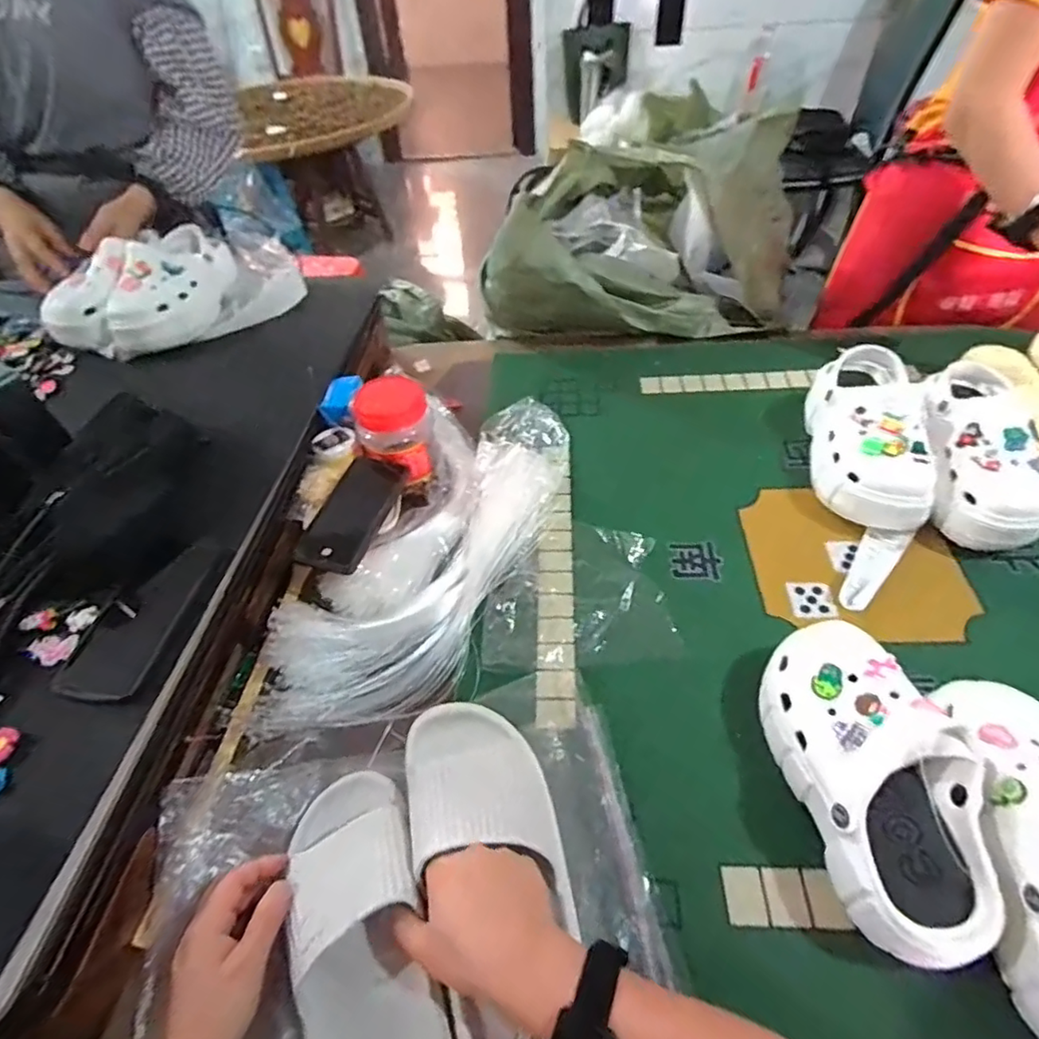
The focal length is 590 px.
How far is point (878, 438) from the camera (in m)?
0.66
